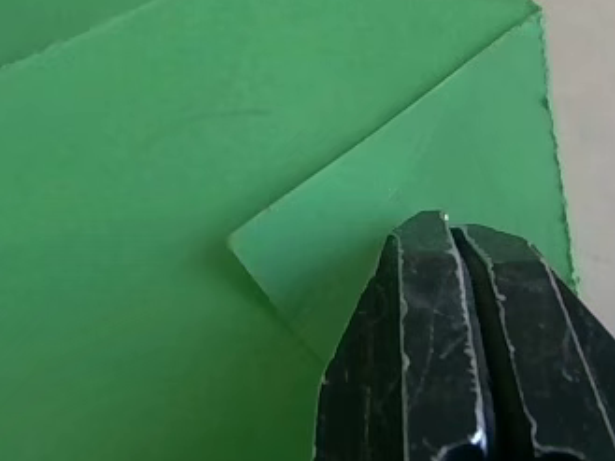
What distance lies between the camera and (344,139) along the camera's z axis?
0.379ft

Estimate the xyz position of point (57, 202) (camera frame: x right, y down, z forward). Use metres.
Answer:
(-0.035, -0.004, 0.108)

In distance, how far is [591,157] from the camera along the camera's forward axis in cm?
11.4

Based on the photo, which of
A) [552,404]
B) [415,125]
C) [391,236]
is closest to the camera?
[552,404]

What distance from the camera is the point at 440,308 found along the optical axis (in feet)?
0.229

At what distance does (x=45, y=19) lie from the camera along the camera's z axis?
121mm

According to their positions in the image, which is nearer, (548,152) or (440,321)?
(440,321)

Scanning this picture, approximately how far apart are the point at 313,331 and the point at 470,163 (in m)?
0.037

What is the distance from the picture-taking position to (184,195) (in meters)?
0.110

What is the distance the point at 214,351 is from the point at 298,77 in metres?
0.047

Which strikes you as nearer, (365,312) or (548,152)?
(365,312)

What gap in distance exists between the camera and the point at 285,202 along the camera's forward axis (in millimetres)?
109

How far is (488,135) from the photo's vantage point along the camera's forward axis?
0.379 feet

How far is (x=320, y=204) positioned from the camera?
0.109 meters

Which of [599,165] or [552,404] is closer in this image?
[552,404]

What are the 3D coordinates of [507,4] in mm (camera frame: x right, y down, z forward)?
(36, -41, 127)

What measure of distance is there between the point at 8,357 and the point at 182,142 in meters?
0.037

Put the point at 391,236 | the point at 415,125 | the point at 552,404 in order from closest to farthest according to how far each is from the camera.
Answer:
1. the point at 552,404
2. the point at 391,236
3. the point at 415,125

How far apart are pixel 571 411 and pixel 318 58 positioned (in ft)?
0.259

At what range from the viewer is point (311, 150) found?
11.4cm

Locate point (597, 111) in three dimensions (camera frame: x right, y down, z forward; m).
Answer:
(0.049, -0.020, 0.118)

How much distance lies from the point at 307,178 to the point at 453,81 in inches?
1.23
